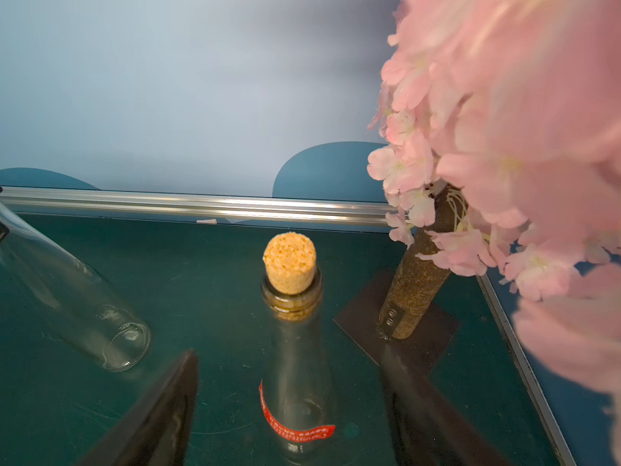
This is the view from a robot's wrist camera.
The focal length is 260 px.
[INFO] Vertical direction from the gripper's centerline to the red label in wrist view: Down.
[INFO] tool tip to the cork at (289, 256): 38 mm.
[INFO] the red label lateral offset relative to the gripper: 28 mm to the right.
[INFO] the red label along-axis offset from the gripper tips: 51 mm.
